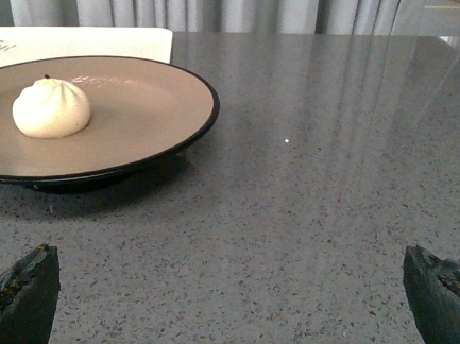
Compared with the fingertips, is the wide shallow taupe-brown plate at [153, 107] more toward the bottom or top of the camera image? Top
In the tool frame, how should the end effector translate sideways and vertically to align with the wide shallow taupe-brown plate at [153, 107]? Left 3.9 cm, down 7.2 cm
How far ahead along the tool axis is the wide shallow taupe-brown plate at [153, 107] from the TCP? 26.5 cm
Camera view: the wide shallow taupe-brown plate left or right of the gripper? Left
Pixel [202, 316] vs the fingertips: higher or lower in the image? Lower
